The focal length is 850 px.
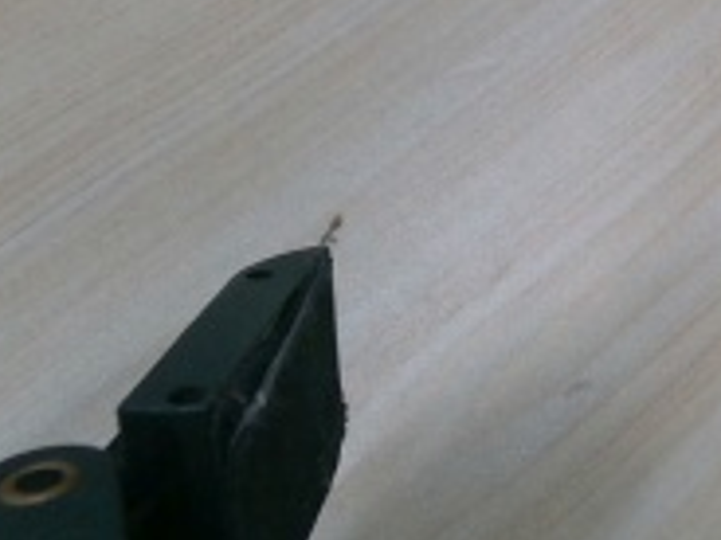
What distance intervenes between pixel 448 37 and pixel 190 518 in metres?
0.115

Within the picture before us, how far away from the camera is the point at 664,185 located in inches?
5.71

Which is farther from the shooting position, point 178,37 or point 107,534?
point 178,37

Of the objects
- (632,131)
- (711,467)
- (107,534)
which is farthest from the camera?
(632,131)

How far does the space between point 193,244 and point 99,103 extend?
0.113 feet

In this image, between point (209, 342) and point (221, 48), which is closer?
point (209, 342)

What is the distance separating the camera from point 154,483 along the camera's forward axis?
0.240ft

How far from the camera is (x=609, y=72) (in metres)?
0.156

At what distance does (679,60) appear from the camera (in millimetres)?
156

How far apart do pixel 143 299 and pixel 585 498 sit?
0.077 metres

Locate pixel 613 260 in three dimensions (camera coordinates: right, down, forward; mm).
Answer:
(43, -2, 140)

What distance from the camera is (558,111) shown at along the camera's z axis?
153mm

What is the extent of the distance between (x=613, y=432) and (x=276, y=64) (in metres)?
0.091

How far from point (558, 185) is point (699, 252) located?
0.027 m

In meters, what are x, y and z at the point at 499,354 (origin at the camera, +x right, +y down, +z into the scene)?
(0.023, 0.014, 0.136)

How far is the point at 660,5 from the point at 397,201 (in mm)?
68

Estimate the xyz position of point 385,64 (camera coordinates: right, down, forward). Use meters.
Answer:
(0.005, -0.039, 0.161)

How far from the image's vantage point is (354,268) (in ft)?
0.474

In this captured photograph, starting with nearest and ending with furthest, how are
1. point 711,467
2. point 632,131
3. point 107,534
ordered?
point 107,534 → point 711,467 → point 632,131

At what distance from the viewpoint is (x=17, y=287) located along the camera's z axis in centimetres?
14.9

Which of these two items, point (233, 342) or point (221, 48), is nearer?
point (233, 342)

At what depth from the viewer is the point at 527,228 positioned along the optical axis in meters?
0.144

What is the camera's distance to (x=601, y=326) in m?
0.136
